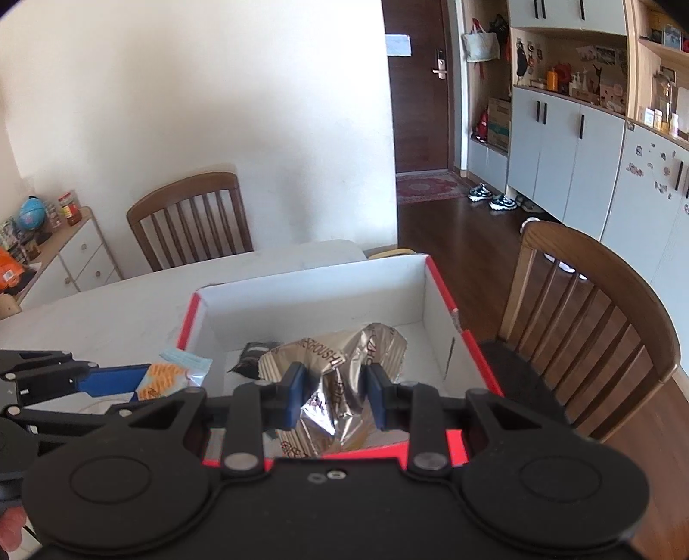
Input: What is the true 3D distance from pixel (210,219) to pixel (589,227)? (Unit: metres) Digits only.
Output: 1.96
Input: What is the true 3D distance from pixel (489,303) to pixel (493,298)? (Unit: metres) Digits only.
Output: 0.05
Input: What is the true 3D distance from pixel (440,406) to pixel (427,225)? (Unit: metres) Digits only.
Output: 2.18
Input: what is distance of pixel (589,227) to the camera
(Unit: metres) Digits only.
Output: 1.39
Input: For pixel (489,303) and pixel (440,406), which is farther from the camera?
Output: pixel (489,303)
